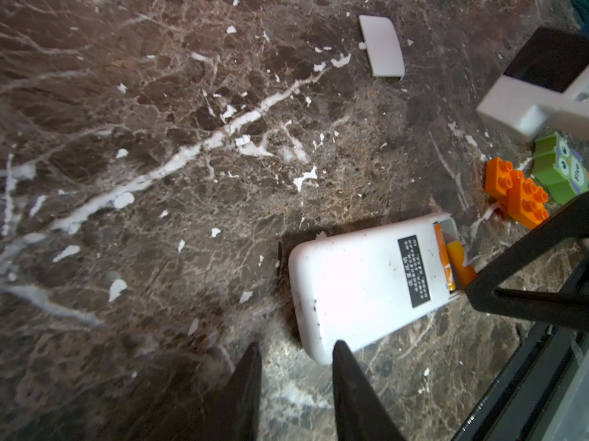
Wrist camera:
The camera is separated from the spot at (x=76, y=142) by 4in.
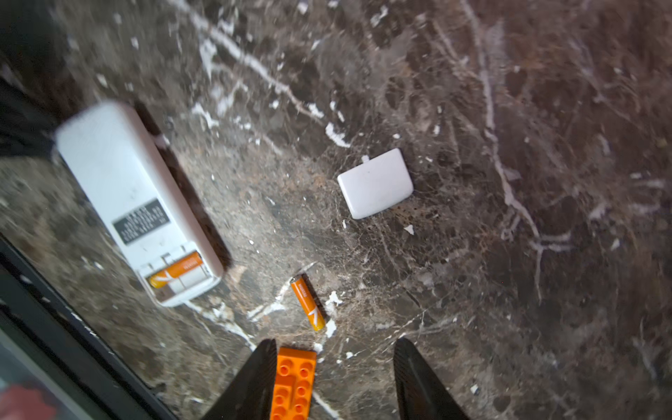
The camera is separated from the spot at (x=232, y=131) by 7in.
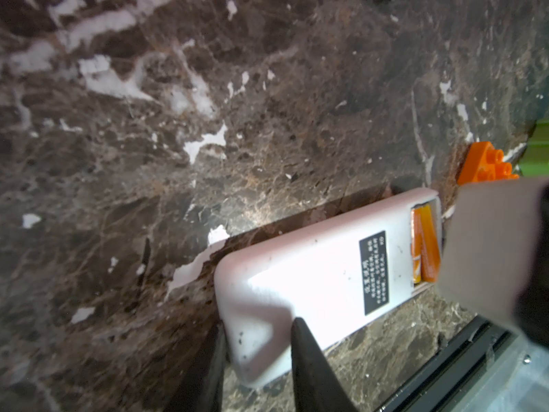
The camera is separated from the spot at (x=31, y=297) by 3in.
